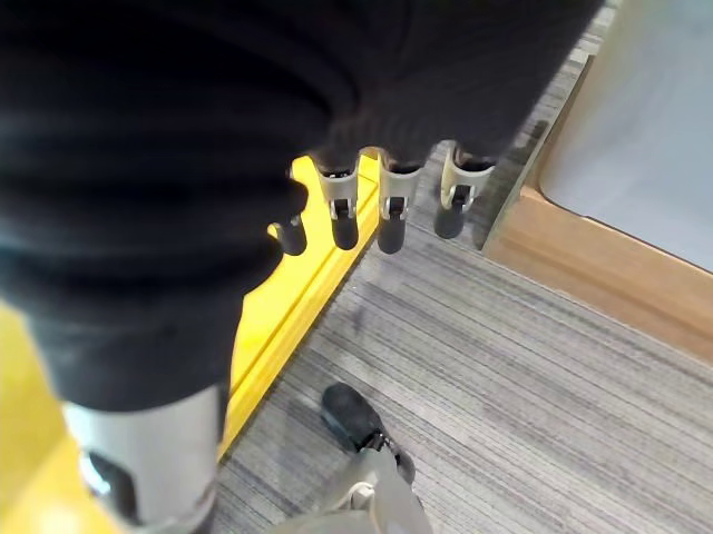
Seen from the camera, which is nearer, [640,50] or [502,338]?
[640,50]

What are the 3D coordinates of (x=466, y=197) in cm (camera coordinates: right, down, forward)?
(5.6, -3.9, 15.5)

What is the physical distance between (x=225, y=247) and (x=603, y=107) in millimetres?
417

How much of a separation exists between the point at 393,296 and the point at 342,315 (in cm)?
9.5

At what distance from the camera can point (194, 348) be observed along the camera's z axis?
68 millimetres

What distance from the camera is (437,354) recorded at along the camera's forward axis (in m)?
0.572

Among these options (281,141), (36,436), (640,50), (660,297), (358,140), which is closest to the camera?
(281,141)

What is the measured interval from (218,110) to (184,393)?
0.177ft

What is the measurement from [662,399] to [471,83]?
2.300 feet

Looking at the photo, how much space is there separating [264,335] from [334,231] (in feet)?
0.746

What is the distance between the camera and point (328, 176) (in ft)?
0.454

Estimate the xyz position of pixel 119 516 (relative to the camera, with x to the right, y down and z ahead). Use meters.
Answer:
(-0.042, 0.044, 0.066)

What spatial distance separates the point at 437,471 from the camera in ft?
1.688

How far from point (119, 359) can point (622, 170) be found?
1.578 feet

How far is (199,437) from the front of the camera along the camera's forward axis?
72mm

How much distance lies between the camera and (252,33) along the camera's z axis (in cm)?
4.8

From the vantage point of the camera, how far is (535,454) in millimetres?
519

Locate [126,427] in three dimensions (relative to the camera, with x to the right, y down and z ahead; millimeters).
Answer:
(-40, 27, 67)

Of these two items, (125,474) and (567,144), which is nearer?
(125,474)

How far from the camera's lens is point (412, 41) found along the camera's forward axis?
2.41 inches

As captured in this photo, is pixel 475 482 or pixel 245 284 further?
pixel 475 482

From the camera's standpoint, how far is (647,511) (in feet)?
1.606

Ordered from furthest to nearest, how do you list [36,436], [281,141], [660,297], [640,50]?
[660,297] → [36,436] → [640,50] → [281,141]
